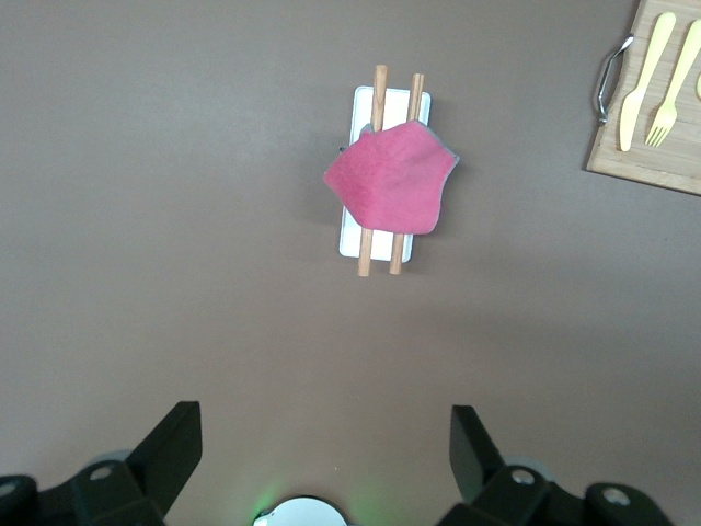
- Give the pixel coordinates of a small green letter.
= no small green letter in view
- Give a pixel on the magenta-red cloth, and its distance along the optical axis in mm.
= (392,178), 486 millimeters
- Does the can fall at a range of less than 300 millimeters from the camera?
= no can in view
